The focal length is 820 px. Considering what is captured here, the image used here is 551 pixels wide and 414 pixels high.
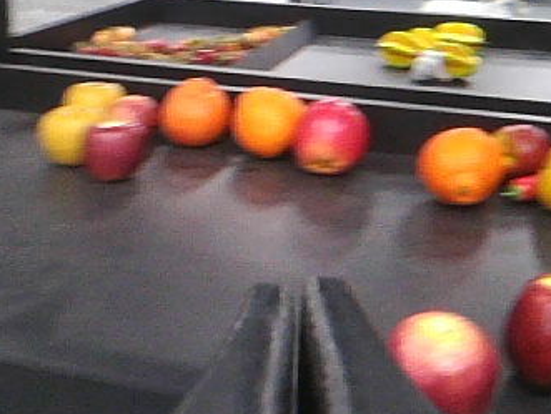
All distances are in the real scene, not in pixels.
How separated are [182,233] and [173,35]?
109.2cm

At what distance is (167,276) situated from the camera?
78.2 cm

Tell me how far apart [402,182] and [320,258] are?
0.257 meters

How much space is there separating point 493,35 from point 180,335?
4.484ft

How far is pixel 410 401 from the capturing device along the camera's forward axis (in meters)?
0.091

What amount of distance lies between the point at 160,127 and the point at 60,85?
197mm

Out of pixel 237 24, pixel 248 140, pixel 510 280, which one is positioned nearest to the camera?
pixel 510 280

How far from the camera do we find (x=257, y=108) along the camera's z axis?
42.62 inches

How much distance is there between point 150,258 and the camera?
81.6 cm

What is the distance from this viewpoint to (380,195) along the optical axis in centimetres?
99.7

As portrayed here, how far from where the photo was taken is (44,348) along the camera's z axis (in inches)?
21.30

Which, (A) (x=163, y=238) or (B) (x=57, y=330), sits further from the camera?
(A) (x=163, y=238)

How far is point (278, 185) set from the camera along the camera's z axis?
3.350 ft

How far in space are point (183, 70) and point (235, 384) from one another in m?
1.253

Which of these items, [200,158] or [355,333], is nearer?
[355,333]

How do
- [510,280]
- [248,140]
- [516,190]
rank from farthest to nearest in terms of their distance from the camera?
[248,140] > [516,190] > [510,280]

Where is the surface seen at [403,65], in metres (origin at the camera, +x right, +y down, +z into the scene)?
(0.258, -0.284, 1.630)

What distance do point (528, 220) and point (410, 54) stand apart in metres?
0.749

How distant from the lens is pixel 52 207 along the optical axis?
935 mm

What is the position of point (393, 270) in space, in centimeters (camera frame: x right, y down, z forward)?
(11.5, 6.1, 80.2)

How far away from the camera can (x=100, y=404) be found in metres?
0.526

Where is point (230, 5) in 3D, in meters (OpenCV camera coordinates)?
(-0.109, -0.491, 1.975)

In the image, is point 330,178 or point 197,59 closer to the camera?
point 330,178
